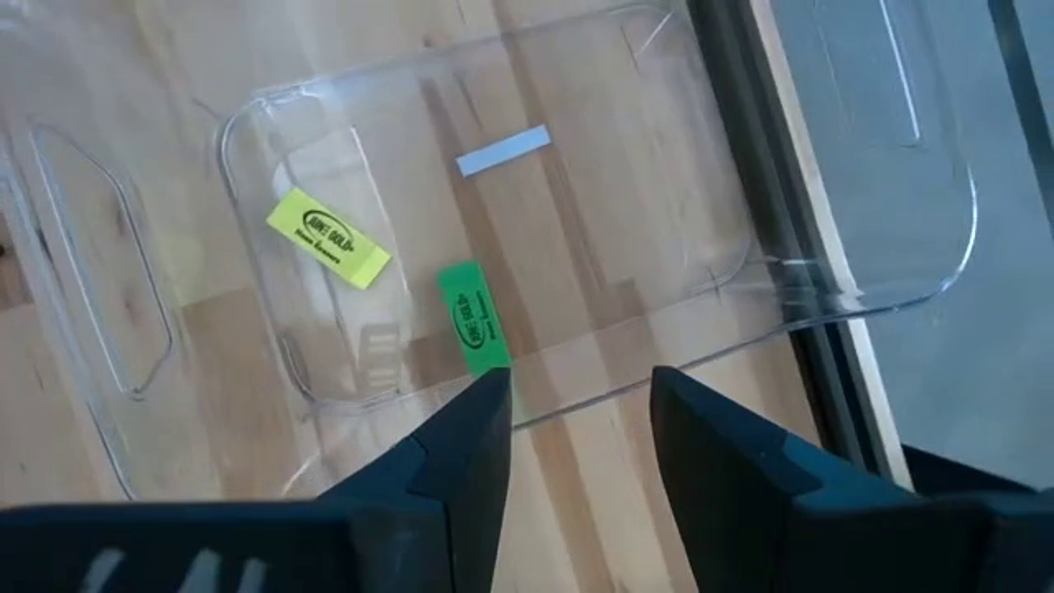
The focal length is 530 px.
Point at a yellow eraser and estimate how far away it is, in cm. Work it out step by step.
Pixel: (330, 239)
Edge pixels: (279, 201), (378, 275)
Apparent size = sqrt((378 - 279)**2 + (275 - 201)**2) = 124 px
Actual size ~ 5.2 cm
Distance from the camera = focal length * actual size / apparent size = 530 * 5.2 / 124 = 22.2 cm
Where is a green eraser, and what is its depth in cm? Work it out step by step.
Pixel: (473, 317)
Edge pixels: (453, 325), (496, 310)
Apparent size = sqrt((496 - 453)**2 + (325 - 310)**2) = 46 px
Actual size ~ 2.1 cm
Distance from the camera = focal length * actual size / apparent size = 530 * 2.1 / 46 = 24.2 cm
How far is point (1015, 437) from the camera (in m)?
1.13
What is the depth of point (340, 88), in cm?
23.6
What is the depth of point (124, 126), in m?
0.22
